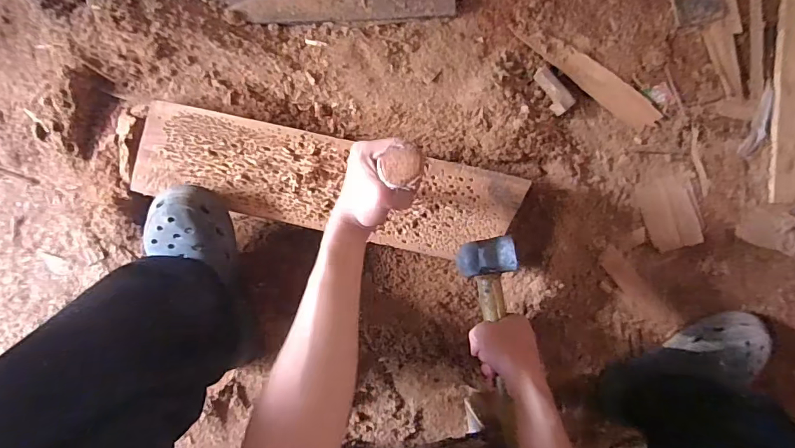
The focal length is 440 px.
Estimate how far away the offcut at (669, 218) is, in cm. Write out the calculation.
Edges: (658, 177), (681, 247)
Physical size: about 11.1 cm
Size in the image = sqrt((681 - 658)^2 + (247 - 177)^2) = 74 px
Depth = focal length * physical size / size in the image = 440 * 11.1 / 74 = 66.0 cm
